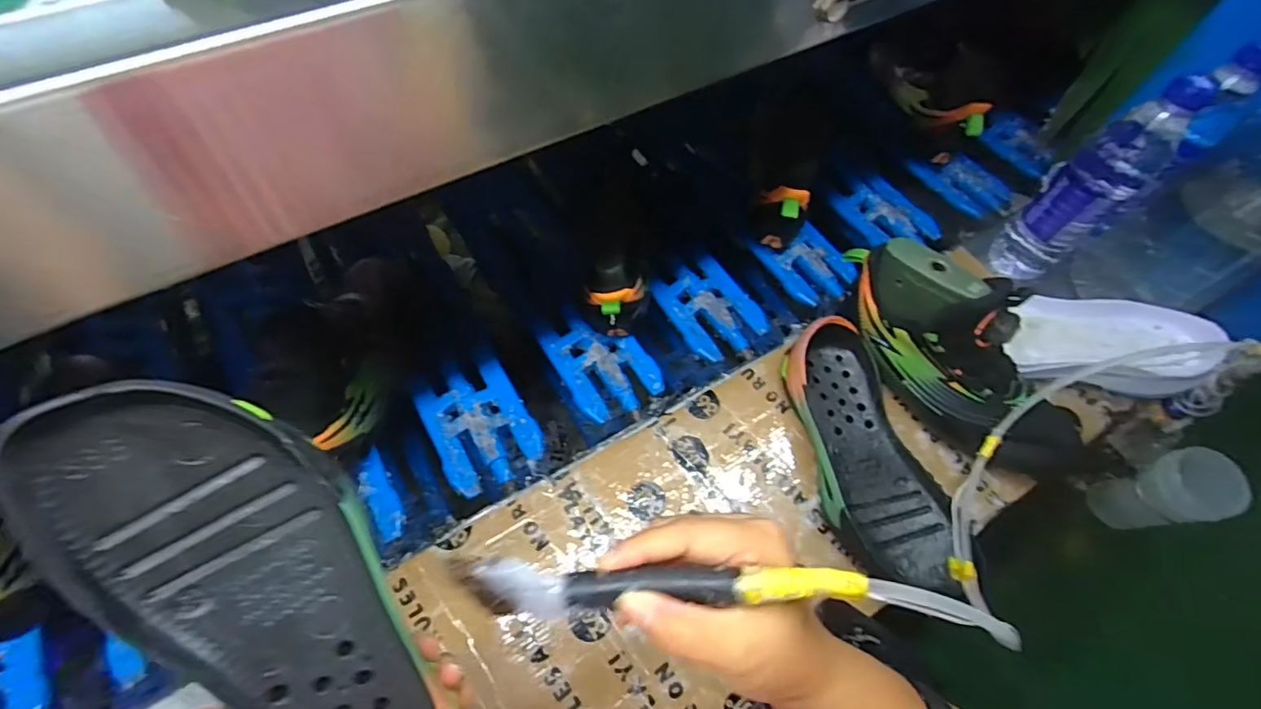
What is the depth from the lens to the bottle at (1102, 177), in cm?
54.9
